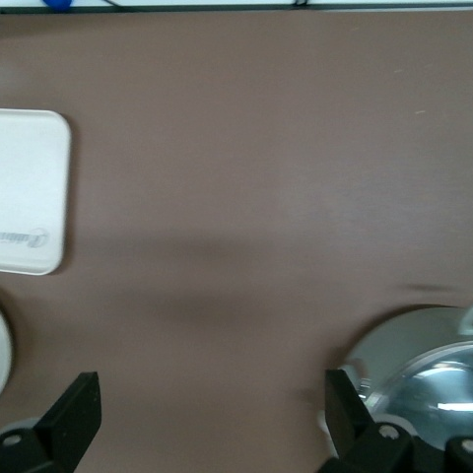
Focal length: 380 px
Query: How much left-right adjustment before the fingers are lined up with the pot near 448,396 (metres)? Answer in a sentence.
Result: For the fingers to line up with the pot near 448,396, the hand should shift 0.241 m to the right.
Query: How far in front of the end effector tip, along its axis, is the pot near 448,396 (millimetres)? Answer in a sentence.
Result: The pot near 448,396 lies ahead of the gripper tips, along the gripper axis, by 227 mm.
